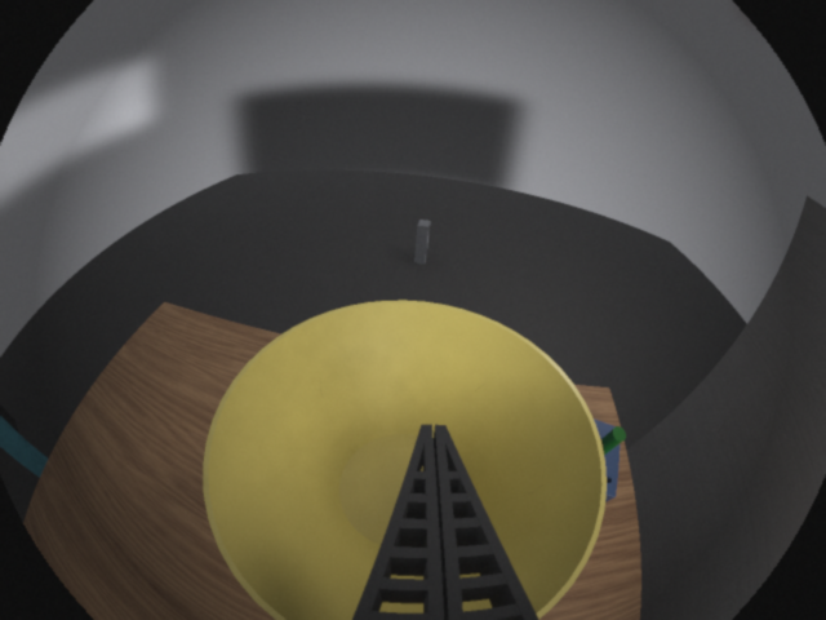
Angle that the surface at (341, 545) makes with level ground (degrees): 59 degrees
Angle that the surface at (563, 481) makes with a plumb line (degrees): 24 degrees
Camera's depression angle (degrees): 40 degrees
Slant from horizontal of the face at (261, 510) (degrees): 64 degrees
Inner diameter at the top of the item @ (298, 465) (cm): 23.4 cm
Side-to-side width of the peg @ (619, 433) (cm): 1.7 cm
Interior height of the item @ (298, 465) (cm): 11.7 cm
